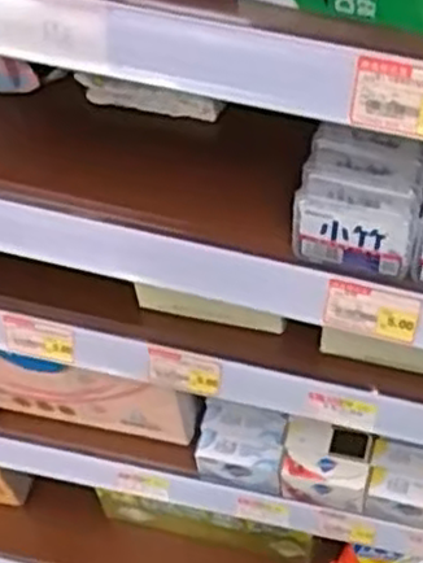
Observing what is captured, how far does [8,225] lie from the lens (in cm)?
67.0

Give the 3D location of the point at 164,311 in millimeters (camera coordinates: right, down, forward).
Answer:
(-43, 30, 800)

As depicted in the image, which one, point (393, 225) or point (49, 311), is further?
point (49, 311)

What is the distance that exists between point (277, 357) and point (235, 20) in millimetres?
352

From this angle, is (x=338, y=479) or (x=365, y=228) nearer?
(x=365, y=228)

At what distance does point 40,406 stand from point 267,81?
654mm

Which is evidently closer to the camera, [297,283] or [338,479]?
[297,283]

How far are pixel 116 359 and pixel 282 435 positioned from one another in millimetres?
255

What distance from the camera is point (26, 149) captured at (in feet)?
2.63

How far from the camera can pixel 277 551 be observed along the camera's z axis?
4.054ft

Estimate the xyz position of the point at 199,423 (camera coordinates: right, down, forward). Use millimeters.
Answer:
(-14, 170, 1003)

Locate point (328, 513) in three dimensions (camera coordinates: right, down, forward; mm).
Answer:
(136, 271, 952)

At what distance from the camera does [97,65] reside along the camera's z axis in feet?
1.75

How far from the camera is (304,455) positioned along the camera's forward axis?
3.106 ft

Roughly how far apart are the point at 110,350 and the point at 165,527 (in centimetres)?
56.0

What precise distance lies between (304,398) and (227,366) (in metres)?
0.08

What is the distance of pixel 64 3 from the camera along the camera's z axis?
522mm

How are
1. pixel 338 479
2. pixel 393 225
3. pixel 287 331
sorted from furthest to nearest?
pixel 338 479 → pixel 287 331 → pixel 393 225

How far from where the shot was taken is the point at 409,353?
0.75 m

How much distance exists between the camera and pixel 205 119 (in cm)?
71.8

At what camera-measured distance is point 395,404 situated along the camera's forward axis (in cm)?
74.0

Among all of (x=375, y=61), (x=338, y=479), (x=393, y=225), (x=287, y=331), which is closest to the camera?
(x=375, y=61)

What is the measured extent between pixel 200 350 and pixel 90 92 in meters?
0.24
